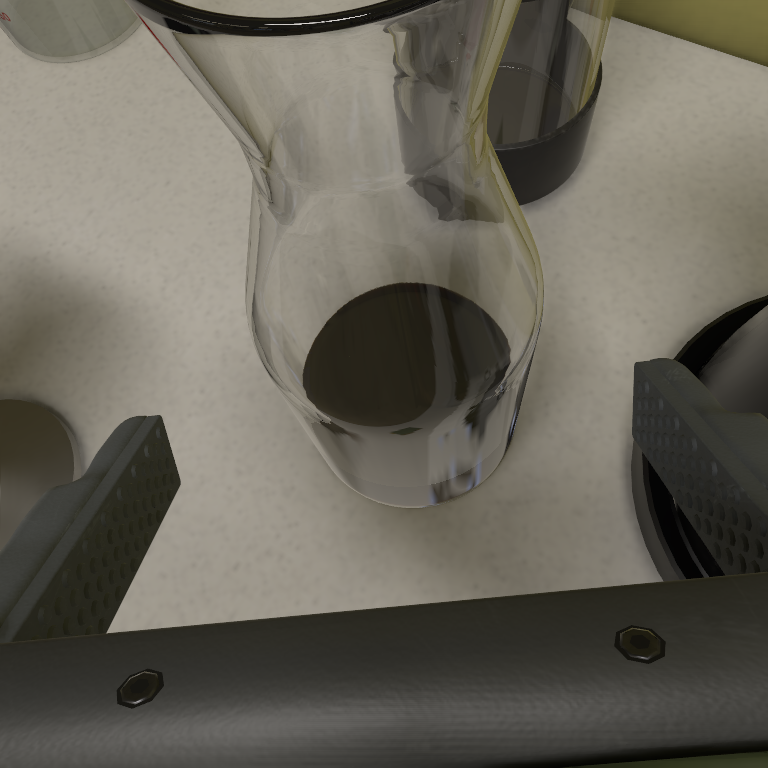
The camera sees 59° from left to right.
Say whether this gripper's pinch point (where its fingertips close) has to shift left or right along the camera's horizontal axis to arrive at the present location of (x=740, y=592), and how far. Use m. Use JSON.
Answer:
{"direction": "right", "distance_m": 0.034}

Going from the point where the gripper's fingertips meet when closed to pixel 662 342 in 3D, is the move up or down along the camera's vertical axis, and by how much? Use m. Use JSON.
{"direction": "up", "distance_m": 0.030}

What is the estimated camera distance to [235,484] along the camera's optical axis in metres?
0.326

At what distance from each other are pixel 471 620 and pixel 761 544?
5.8cm

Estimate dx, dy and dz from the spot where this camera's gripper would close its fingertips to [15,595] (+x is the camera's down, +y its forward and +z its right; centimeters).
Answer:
(2.3, -5.8, -6.0)

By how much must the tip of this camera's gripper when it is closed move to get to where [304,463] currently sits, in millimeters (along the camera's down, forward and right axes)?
(28, 163, -42)

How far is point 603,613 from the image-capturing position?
7.1cm

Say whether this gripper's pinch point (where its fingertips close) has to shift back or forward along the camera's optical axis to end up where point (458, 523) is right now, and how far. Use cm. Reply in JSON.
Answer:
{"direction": "forward", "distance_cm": 14.5}

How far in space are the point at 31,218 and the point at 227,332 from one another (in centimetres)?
14.9

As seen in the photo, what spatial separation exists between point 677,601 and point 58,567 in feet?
0.309

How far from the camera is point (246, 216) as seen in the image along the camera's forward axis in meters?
0.384

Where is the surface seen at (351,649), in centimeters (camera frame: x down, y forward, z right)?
(2.8, 7.1, -0.3)

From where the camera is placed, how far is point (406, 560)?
305 mm

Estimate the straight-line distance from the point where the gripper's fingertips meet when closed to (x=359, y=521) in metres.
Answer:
0.160

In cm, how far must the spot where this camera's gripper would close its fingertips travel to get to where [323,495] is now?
16.5

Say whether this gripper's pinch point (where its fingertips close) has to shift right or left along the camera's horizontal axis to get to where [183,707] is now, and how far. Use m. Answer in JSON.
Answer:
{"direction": "left", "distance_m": 0.023}

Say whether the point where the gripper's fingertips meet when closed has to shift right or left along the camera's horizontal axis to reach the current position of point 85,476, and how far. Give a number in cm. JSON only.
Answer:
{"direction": "left", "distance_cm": 6.4}

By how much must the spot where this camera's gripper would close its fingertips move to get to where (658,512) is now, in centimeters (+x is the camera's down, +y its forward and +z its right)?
(4.3, 11.7, 11.0)

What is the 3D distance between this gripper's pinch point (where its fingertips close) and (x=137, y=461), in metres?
0.059

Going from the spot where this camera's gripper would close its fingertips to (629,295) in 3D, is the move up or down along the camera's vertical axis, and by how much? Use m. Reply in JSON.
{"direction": "up", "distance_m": 0.054}
